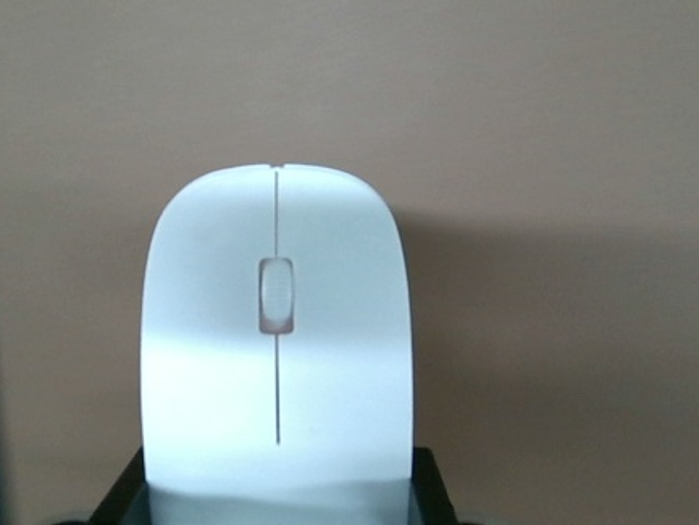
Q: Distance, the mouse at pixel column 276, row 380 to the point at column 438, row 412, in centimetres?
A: 13.6
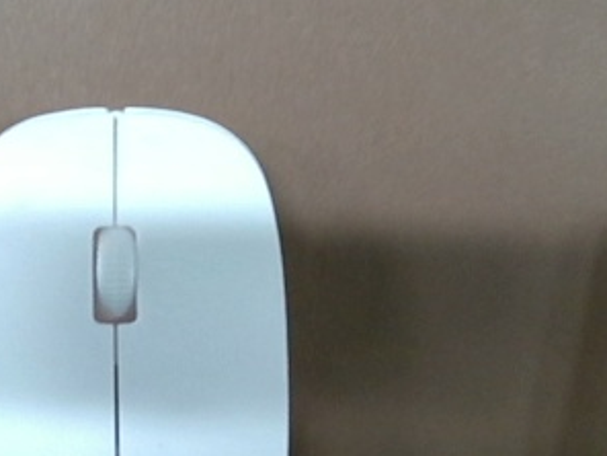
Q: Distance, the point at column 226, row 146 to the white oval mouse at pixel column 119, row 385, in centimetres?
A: 4.5
